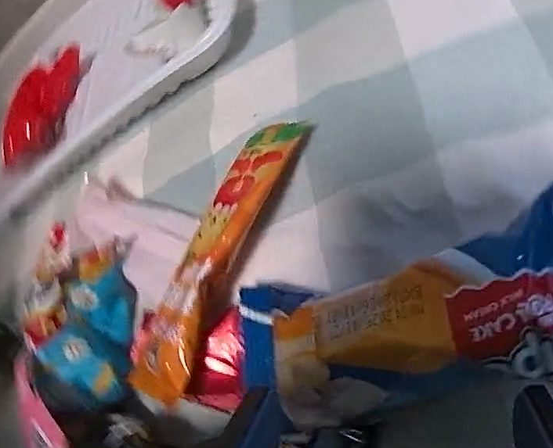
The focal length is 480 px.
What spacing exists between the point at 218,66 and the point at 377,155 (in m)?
0.13

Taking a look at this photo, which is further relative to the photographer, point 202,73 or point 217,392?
point 202,73

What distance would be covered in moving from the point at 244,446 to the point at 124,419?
126 mm

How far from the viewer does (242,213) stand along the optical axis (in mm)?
190

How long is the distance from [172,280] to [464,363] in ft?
0.43

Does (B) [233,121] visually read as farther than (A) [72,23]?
No

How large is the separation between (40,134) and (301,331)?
31.3 cm

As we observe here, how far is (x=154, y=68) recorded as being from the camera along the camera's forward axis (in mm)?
316

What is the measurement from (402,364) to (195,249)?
10.8 cm

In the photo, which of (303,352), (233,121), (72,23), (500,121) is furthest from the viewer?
(72,23)

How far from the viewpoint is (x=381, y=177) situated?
0.18m

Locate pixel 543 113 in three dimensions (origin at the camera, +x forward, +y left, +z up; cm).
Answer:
(15.0, -9.4, 4.2)

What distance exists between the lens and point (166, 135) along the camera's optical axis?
27.4 cm

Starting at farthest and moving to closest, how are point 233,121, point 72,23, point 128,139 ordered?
1. point 72,23
2. point 128,139
3. point 233,121

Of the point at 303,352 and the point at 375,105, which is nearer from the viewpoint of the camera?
the point at 303,352

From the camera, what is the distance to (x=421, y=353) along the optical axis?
0.375 ft

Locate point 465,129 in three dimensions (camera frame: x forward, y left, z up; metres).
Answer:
(0.166, -0.069, 0.037)

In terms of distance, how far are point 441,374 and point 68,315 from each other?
0.17 meters

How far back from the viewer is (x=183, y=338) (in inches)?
6.97

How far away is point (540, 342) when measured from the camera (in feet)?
0.32

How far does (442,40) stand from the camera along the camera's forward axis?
0.616 feet

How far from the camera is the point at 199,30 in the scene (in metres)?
0.28

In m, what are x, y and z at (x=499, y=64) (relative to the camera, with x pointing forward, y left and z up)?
(0.168, -0.085, 0.066)
